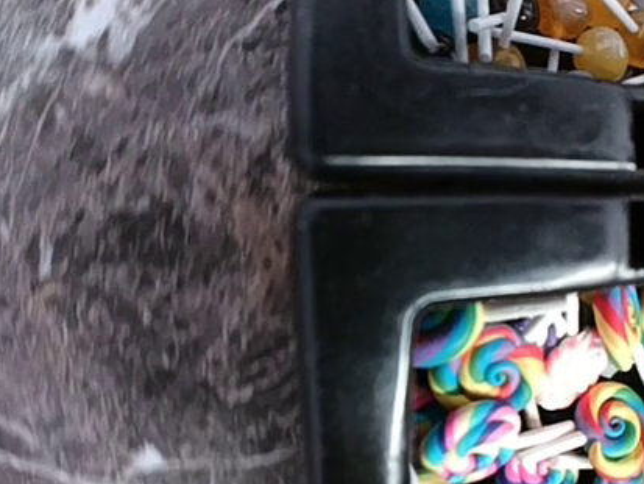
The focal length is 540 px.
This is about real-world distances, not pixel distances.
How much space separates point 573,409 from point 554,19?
0.10 metres

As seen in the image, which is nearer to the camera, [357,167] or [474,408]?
[357,167]

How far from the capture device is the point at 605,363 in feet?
0.38

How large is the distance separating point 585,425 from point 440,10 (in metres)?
0.11

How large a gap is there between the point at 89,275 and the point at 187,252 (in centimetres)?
2.5

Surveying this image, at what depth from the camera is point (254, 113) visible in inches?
4.77

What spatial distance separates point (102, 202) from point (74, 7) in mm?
51

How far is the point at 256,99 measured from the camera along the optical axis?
121mm

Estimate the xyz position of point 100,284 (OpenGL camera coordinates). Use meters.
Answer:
(-0.053, -0.010, -0.120)

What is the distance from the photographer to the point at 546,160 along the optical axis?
0.05 meters

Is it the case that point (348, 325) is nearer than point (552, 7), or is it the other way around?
point (348, 325)

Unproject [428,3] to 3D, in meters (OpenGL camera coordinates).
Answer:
(0.024, 0.054, -0.112)

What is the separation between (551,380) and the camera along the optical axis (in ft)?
0.38

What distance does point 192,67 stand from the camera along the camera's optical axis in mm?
120

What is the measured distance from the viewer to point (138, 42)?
0.12 metres

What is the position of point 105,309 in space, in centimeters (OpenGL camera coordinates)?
(-5.2, -1.6, -12.0)

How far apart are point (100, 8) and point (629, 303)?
0.15 m

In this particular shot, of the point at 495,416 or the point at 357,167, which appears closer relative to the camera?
the point at 357,167

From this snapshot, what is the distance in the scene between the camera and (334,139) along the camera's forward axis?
5.1 centimetres

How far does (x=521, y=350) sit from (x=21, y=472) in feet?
0.43

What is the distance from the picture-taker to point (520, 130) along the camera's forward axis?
0.05m
